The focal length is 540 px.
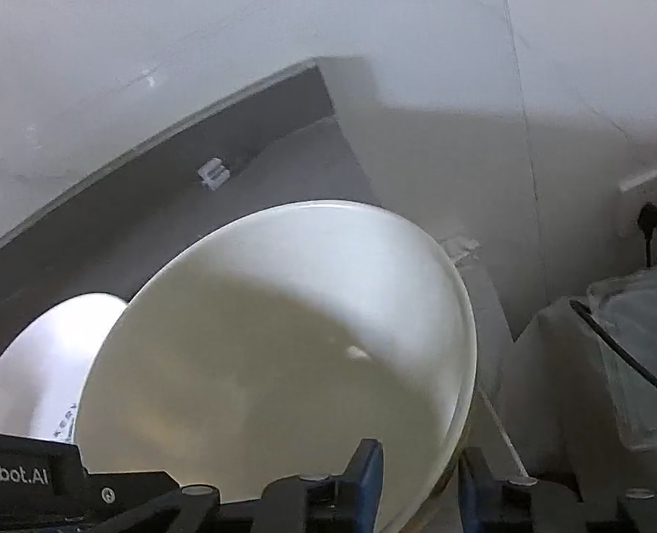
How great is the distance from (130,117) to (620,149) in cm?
49.5

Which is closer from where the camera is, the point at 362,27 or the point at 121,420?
the point at 121,420

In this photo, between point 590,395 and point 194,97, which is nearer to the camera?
point 194,97

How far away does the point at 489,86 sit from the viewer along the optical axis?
0.45 metres

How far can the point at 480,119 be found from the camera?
1.546ft

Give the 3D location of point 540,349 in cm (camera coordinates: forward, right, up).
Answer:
(52.3, 21.9, -8.5)

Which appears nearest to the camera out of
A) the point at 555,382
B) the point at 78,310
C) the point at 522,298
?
the point at 78,310

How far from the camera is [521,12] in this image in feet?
1.33

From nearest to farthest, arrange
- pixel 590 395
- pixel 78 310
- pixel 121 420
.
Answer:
pixel 121 420 → pixel 78 310 → pixel 590 395

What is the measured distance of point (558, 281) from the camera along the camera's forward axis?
2.137ft

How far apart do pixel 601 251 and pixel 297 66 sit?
46.1 cm

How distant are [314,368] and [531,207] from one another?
1.404ft

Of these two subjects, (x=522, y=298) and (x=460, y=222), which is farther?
(x=522, y=298)

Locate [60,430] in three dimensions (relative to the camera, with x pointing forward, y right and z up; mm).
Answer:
(295, -171, -95)

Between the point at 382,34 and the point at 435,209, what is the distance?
196 mm

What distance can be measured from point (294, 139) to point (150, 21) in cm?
14.8

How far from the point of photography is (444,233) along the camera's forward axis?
557mm

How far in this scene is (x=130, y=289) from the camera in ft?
1.21

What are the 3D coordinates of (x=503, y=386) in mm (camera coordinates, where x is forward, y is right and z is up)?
(565, 194, -133)

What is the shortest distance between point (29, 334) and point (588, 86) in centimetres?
52.8

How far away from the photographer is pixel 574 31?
1.388 ft

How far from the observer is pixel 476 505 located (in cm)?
9.0

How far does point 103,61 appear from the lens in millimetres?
362
